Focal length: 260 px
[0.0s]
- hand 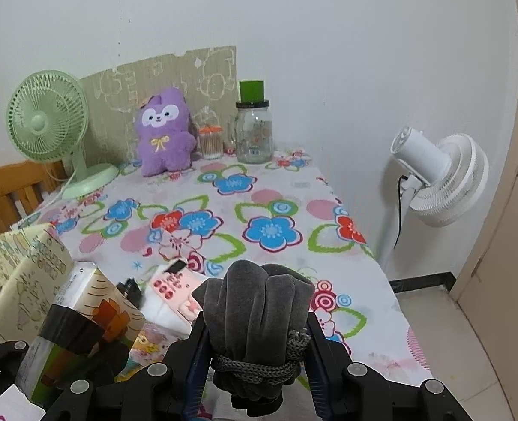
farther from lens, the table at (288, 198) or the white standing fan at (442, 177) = The white standing fan
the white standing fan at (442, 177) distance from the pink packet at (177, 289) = 27 inches
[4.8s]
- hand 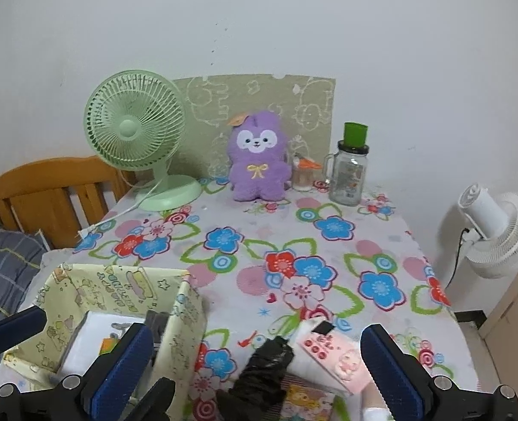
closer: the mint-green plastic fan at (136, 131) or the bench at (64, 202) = The mint-green plastic fan
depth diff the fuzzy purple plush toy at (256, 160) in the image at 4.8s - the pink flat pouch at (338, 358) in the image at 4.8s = 14 inches
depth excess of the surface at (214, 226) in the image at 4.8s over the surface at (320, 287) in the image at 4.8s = 6 inches
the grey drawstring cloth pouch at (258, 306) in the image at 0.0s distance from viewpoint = 4 inches
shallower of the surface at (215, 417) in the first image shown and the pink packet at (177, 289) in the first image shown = The surface at (215, 417) in the first image shown
